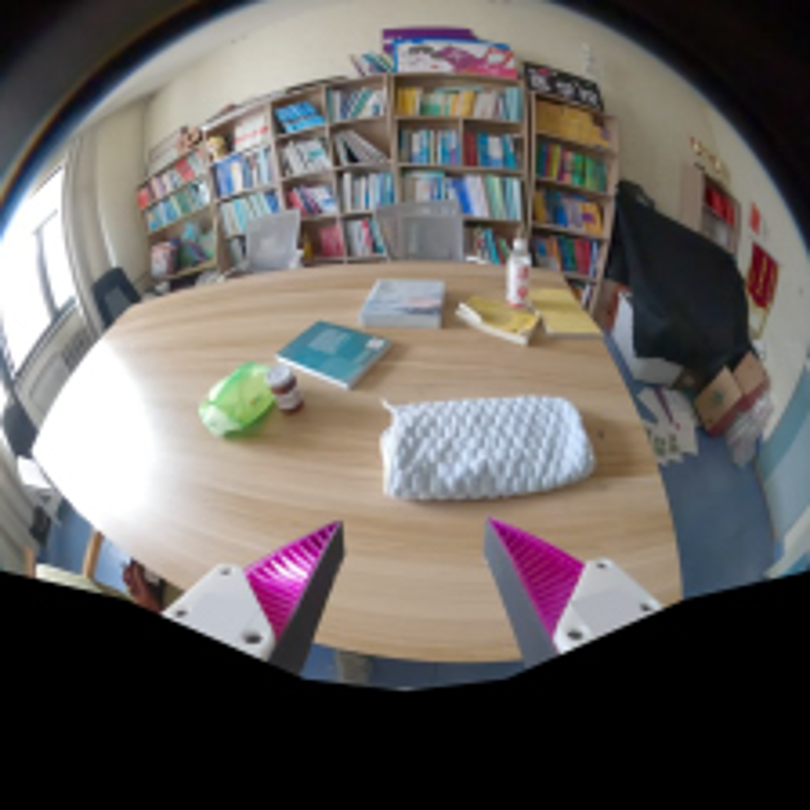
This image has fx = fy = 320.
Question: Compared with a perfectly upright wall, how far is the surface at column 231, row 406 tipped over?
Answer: Roughly 38 degrees

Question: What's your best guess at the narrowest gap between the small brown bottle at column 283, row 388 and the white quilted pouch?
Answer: Roughly 17.4 cm

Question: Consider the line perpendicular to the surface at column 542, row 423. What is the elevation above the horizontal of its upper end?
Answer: Roughly 87 degrees

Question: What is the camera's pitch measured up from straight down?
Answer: Roughly 44 degrees

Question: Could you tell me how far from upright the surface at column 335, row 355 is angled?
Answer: Roughly 88 degrees

